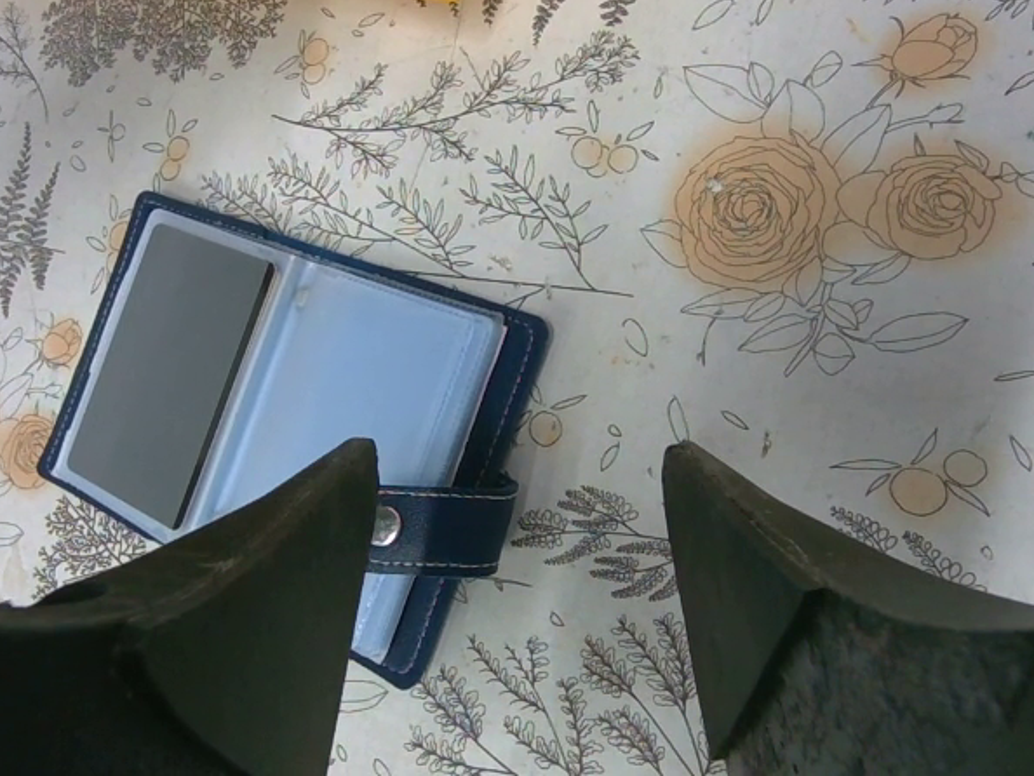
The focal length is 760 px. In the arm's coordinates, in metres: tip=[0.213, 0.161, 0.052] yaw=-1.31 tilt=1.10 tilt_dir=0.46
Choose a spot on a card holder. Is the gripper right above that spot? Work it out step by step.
Card holder: pixel (441, 550)
Where the gripper would land: (588, 471)
Offset right in the picture: about -0.031 m
Offset up in the picture: about -0.020 m
Picture right, in the arm's axes = (cos(yaw), sin(yaw)) = (cos(-1.31), sin(-1.31)) = (0.258, -0.966)
Picture up, in the arm's axes = (-sin(yaw), cos(yaw)) = (0.966, 0.258)
Move = offset right * picture right + offset up * picture up = -0.031 * (0.258, -0.966) + (-0.020) * (0.966, 0.258) = (-0.027, 0.025) m
Target = tip + move = (0.213, 0.161) + (-0.027, 0.025) = (0.186, 0.186) m
Distance to move = sqrt((-0.027)^2 + 0.025^2) = 0.037 m
Lined up (within 0.02 m)? 0.037 >= 0.02, so no
